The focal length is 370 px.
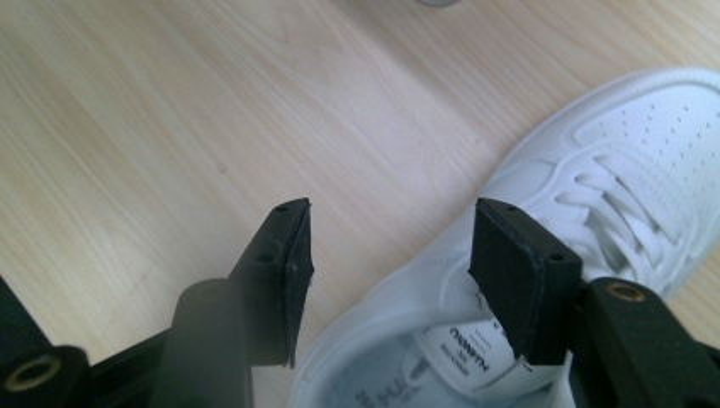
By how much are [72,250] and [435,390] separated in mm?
237

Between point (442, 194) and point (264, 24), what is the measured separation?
6.45 inches

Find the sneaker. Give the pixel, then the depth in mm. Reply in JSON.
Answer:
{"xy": [629, 145], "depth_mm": 160}

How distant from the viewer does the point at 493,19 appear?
24.0 cm

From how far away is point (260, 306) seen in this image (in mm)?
74

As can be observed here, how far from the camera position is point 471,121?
233 mm

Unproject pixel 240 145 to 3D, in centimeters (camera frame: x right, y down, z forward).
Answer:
(-7.7, -3.8, 23.9)

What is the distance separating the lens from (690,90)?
0.172 meters

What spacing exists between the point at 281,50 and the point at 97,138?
0.446 feet

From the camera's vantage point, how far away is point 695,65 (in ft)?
0.760

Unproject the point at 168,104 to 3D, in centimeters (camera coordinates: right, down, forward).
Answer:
(-12.7, -6.6, 24.5)

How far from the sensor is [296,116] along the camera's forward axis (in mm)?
239

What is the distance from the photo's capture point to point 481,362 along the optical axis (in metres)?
0.155

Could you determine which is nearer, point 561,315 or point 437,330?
point 561,315

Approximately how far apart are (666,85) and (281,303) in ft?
0.671

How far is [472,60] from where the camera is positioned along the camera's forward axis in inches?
9.35

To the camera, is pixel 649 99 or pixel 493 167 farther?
pixel 493 167

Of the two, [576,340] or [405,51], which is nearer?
[576,340]
